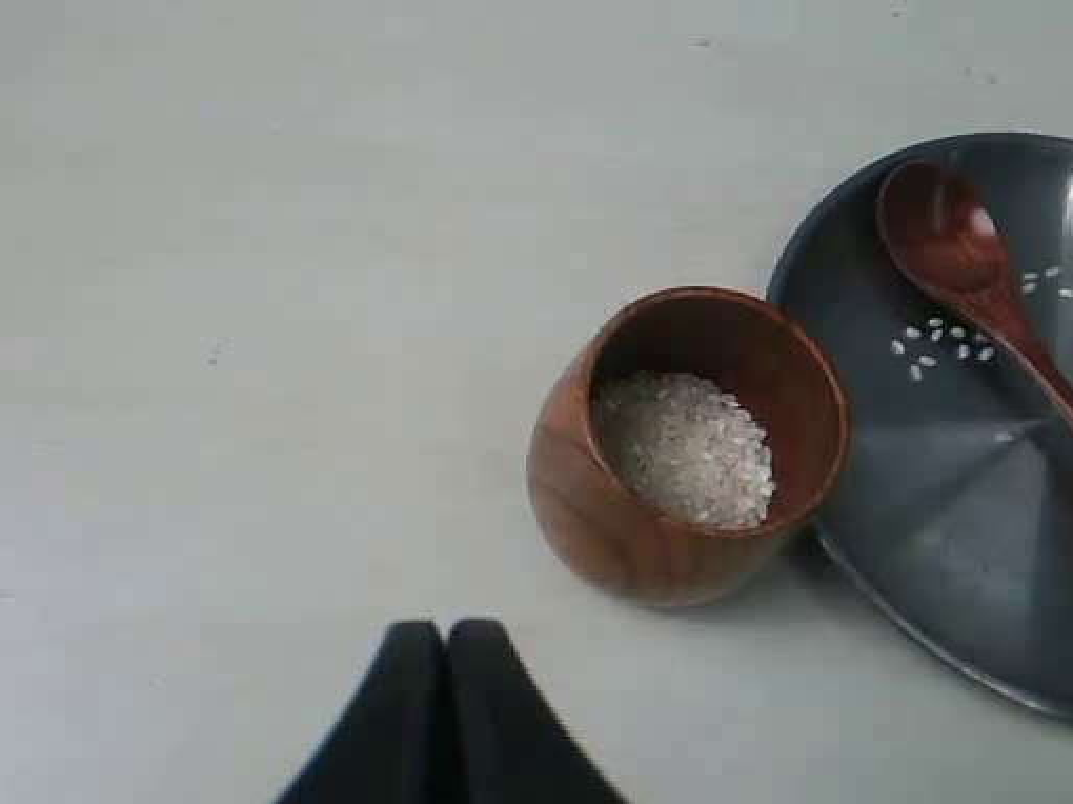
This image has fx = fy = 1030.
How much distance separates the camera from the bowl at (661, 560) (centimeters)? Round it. About 25 centimeters
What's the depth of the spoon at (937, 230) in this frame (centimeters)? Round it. About 36 centimeters
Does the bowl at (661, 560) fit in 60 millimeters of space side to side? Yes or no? No
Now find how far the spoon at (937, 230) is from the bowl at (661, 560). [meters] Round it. About 0.19 meters
